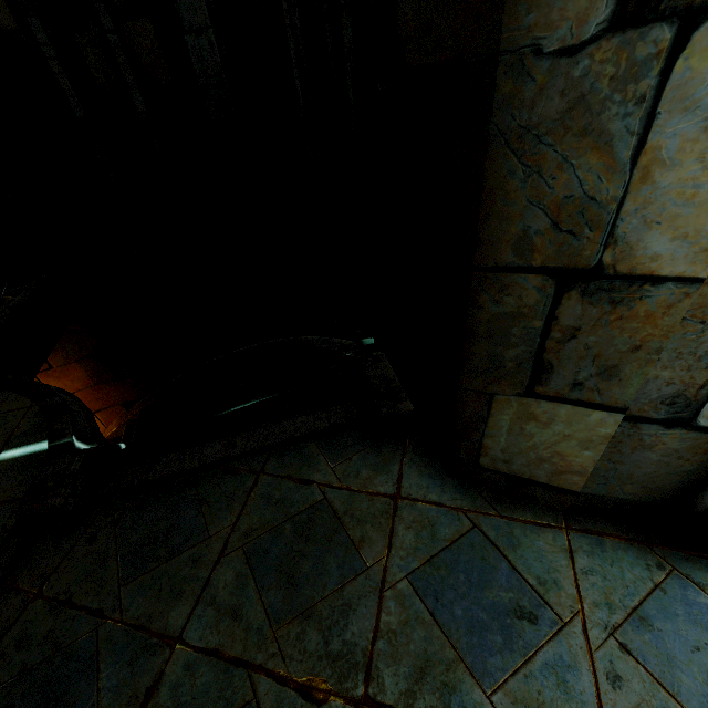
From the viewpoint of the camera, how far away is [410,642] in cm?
165

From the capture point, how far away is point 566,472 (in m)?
1.83

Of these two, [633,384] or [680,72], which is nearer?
[680,72]

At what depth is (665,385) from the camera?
1346mm

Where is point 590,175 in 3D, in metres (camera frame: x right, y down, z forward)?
(0.68, -0.52, 1.03)

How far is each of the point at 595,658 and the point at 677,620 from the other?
0.44 metres

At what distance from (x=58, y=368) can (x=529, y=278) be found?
803cm

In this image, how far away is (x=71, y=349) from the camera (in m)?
6.39

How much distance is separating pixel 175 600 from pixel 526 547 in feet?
6.23

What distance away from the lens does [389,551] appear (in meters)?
1.96

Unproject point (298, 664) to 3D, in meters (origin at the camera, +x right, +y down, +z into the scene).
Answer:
(-0.26, 1.43, 1.63)

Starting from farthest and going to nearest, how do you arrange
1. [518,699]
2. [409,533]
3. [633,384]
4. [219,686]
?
1. [409,533]
2. [219,686]
3. [518,699]
4. [633,384]

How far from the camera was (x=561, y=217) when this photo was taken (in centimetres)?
112

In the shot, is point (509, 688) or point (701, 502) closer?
point (509, 688)

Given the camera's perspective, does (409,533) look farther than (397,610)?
Yes

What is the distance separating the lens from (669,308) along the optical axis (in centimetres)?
116

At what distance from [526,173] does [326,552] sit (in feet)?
6.62

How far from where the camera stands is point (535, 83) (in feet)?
3.11

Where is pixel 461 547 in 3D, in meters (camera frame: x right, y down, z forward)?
(0.59, 1.06, 1.94)

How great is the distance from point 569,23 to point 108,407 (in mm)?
8778

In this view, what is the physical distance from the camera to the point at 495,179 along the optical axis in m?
1.12

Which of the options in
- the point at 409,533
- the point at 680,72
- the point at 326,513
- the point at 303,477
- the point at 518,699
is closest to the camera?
the point at 680,72

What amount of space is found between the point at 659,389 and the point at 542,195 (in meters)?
0.90
